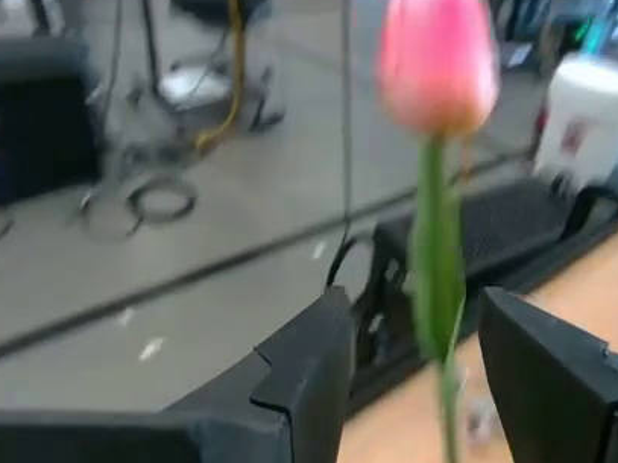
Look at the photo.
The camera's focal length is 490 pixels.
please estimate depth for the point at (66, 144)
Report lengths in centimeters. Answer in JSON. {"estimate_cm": 219.5}
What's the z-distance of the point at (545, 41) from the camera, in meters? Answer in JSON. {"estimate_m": 4.314}
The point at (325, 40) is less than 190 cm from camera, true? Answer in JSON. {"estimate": false}
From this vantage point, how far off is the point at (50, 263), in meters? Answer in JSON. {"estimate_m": 1.882}
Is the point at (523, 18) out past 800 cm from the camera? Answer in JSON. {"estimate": false}
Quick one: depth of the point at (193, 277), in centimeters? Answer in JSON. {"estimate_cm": 185.6}
